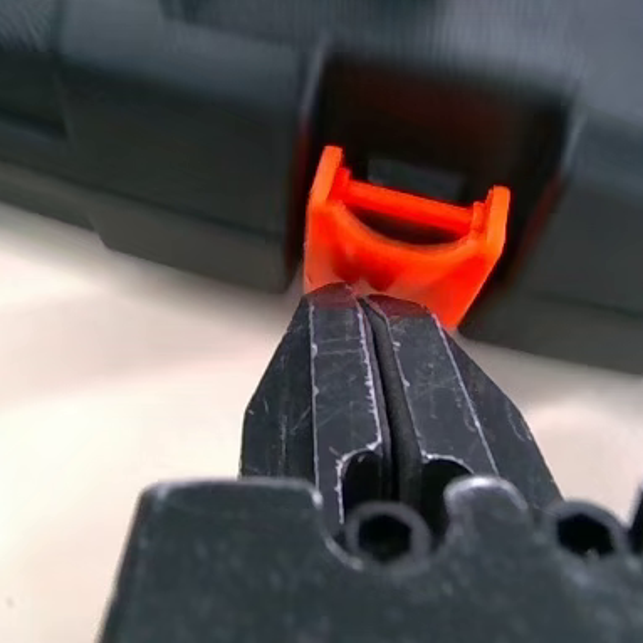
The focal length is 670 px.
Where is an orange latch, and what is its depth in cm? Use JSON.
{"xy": [440, 272], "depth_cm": 9.6}
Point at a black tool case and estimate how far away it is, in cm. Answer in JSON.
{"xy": [135, 66], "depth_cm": 9.3}
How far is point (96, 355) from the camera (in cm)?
13.4
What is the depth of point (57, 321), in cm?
13.8
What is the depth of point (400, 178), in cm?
10.2
